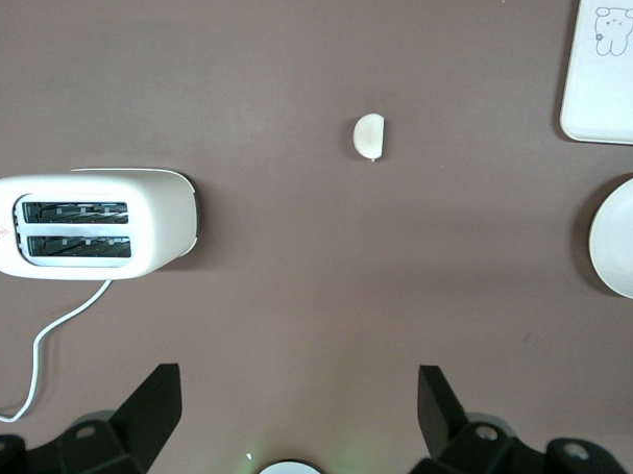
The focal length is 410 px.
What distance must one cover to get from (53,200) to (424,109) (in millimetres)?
507

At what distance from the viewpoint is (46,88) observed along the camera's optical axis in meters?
0.612

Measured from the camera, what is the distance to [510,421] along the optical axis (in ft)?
2.224

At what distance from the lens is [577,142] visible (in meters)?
0.590

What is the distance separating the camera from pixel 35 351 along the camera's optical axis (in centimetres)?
68.9

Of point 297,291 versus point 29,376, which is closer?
point 297,291

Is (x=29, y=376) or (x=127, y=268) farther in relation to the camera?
(x=29, y=376)

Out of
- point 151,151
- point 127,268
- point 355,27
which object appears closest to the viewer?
point 127,268

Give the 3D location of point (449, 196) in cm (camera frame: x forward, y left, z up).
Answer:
(61.4, -20.4, 6.2)

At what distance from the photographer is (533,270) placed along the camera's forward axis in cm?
62.9

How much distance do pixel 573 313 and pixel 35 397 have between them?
921 mm

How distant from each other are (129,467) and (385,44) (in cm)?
60.8

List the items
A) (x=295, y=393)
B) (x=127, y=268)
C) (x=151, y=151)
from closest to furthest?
(x=127, y=268) → (x=151, y=151) → (x=295, y=393)

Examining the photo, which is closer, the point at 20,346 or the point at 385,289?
the point at 385,289

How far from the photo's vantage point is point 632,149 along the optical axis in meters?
0.589

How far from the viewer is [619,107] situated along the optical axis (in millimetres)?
574

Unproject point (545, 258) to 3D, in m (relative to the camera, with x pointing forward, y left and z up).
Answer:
(0.625, -0.361, -0.035)

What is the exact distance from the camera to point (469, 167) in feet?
1.983

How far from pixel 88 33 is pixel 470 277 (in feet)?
2.249

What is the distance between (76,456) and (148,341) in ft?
2.099

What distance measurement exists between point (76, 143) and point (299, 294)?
16.45 inches

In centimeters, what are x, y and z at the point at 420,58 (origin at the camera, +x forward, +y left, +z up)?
(58.0, -15.1, 25.8)

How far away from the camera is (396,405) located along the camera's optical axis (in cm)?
68.2
